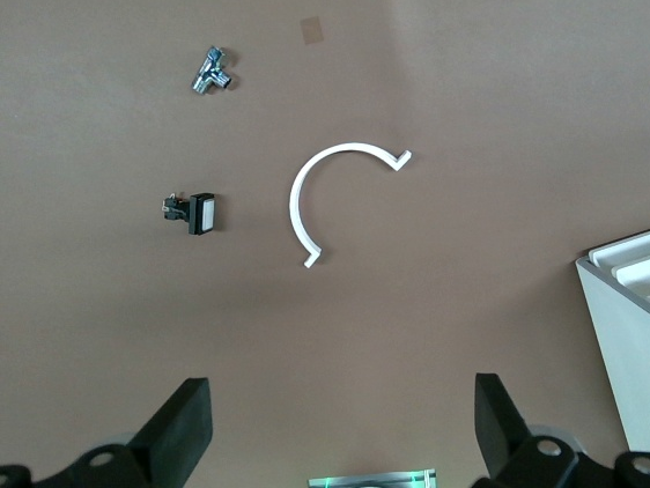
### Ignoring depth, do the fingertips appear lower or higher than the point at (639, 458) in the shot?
The fingertips are higher in the shot.

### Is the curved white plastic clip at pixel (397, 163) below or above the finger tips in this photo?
The curved white plastic clip at pixel (397, 163) appears above the finger tips in the photo.

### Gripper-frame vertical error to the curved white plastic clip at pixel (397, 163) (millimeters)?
Move the gripper 92 mm up.

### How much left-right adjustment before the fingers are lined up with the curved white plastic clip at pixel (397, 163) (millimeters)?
That's 39 mm to the right.

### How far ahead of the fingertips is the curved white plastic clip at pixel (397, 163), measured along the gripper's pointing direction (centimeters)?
Roughly 42 cm.

